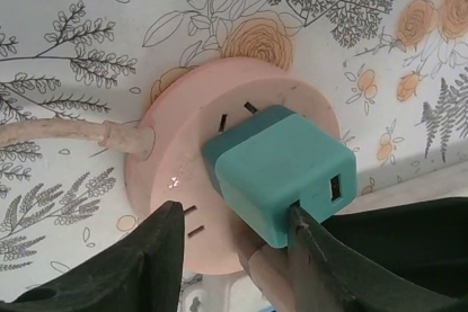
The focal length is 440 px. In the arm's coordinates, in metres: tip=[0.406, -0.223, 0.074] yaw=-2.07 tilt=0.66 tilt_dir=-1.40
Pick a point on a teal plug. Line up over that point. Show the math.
Teal plug: at (275, 162)
Spot straight below the gripper: (189, 169)
Gap right in the picture ≈ 0.019 m
Gap up in the picture ≈ 0.013 m
Picture right, in the arm's axes = (cos(yaw), sin(yaw)) = (cos(-2.07), sin(-2.07)) = (-0.479, -0.878)
Picture up, in the arm's axes = (-sin(yaw), cos(yaw)) = (0.878, -0.479)
Move = gap right × picture right + gap up × picture up = 0.019 × (-0.479, -0.878) + 0.013 × (0.878, -0.479) = (0.002, -0.023) m
New position = tip + move = (0.406, -0.223) + (0.002, -0.023) = (0.408, -0.246) m
Distance to move = √(0.002² + (-0.023)²) = 0.023 m
Lined up before the move (within 0.02 m)? 0.023 ≥ 0.02, so no
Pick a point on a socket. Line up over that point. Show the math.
Socket: at (223, 91)
Spot straight below the gripper: (189, 169)
Gap right in the picture ≈ 0.017 m
Gap up in the picture ≈ 0.029 m
Picture right, in the arm's axes = (cos(yaw), sin(yaw)) = (cos(-2.07), sin(-2.07)) = (-0.479, -0.878)
Picture up, in the arm's axes = (-sin(yaw), cos(yaw)) = (0.878, -0.479)
Move = gap right × picture right + gap up × picture up = 0.017 × (-0.479, -0.878) + 0.029 × (0.878, -0.479) = (0.017, -0.029) m
New position = tip + move = (0.406, -0.223) + (0.017, -0.029) = (0.423, -0.252) m
Distance to move = √(0.017² + (-0.029)²) = 0.034 m
Lined up before the move (within 0.02 m)? 0.034 ≥ 0.02, so no
